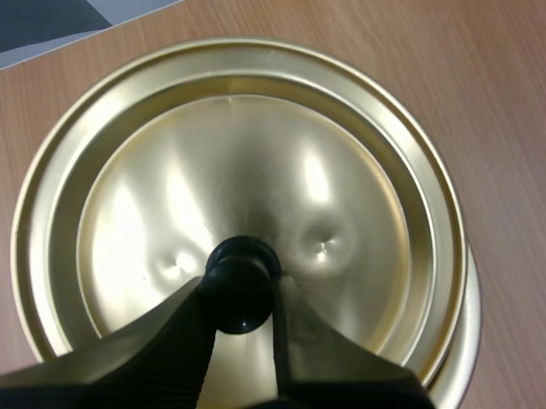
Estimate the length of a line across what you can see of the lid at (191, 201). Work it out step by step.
Real size ≈ 18.6 cm
Edge pixels: (22, 189), (460, 220)
Apparent size = √((460 − 22)² + (220 − 189)²) = 439 px
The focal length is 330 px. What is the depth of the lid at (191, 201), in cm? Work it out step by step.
Depth = focal length × real size / apparent size = 330 × 18.6 / 439 = 14.0 cm
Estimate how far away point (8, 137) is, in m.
0.256
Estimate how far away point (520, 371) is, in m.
0.188
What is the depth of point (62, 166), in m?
0.143
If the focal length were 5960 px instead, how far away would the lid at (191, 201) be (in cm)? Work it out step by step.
Depth = focal length × real size / apparent size = 5960 × 18.6 / 439 = 252.5 cm
